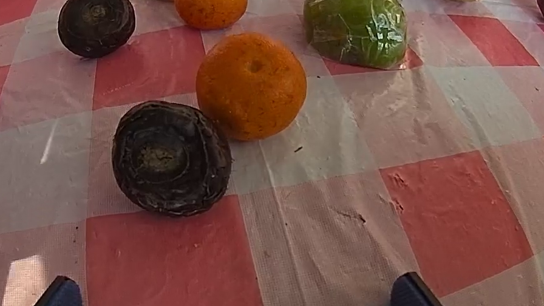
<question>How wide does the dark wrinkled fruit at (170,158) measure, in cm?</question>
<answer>3.9</answer>
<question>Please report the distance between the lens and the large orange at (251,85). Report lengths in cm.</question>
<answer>12.6</answer>
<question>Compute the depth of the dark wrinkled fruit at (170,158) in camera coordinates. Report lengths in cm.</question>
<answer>11.7</answer>
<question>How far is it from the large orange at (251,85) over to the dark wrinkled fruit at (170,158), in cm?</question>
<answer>3.7</answer>
